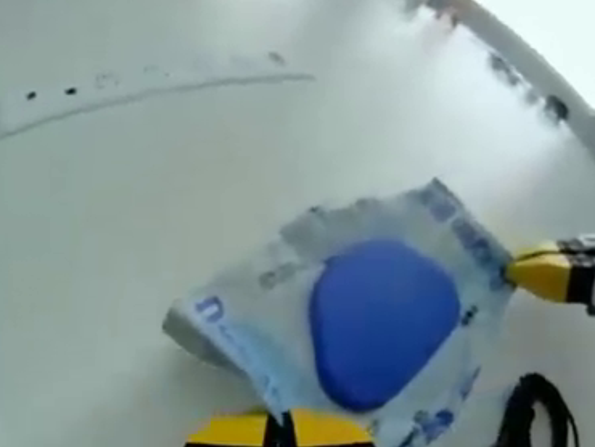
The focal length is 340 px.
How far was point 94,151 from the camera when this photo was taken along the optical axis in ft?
0.591

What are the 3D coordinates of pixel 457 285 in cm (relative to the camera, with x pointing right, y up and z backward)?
(10.3, -3.7, -19.9)

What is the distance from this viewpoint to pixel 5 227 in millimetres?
132

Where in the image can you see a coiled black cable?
(536, 434)

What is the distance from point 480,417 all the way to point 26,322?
10.44 inches

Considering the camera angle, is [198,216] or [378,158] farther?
[378,158]

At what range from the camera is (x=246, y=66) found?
0.293 m

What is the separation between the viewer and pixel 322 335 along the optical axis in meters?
0.133

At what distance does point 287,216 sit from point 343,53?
0.297m

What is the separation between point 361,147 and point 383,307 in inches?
6.41

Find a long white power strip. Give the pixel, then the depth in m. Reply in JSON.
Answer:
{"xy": [150, 86], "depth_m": 0.233}

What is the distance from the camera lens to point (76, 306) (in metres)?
0.129

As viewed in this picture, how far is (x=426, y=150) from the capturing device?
12.86 inches

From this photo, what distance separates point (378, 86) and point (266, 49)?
0.448 ft

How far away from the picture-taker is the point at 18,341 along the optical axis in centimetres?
10.7

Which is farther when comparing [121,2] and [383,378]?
[121,2]

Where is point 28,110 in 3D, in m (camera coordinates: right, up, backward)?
(-0.188, 0.089, -0.179)

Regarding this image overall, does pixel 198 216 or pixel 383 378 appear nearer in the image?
pixel 383 378

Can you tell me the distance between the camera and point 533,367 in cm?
22.0
